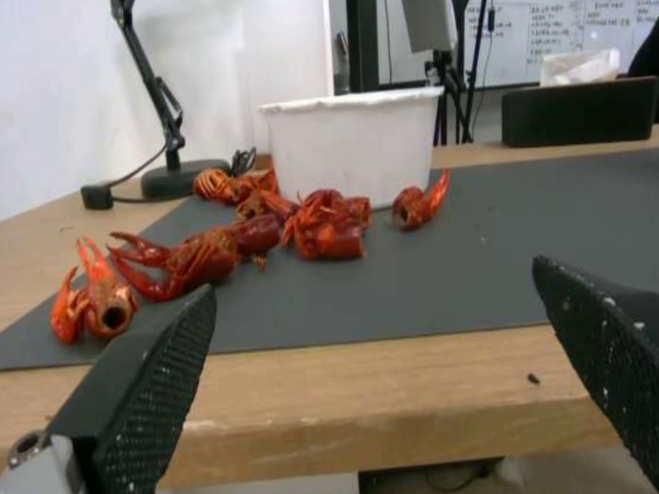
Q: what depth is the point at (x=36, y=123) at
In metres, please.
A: 0.77 m, roughly.
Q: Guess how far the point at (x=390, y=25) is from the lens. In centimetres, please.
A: About 240 cm.
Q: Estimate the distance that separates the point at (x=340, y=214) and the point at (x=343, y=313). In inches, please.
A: I get 3 in.
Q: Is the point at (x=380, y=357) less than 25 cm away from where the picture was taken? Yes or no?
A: yes
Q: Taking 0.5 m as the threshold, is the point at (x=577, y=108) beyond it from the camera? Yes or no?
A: yes
